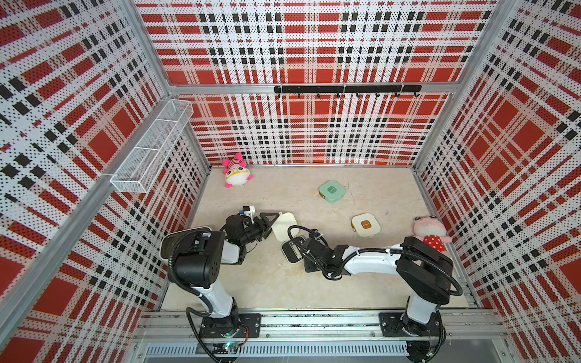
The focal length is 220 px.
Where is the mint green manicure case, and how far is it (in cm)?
(332, 191), 109.1 cm
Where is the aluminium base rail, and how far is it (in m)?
(300, 334), 0.743 m
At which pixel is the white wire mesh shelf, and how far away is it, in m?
(138, 172), 0.697 m
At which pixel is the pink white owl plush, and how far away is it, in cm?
(236, 173), 110.3 cm
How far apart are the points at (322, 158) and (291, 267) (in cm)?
64.0
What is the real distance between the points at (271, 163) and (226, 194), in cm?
32.1
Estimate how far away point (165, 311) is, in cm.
79.9
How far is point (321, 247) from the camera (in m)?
0.696
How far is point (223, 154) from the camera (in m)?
1.222
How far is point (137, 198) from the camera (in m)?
0.757
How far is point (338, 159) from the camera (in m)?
1.271
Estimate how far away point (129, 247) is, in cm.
72.1
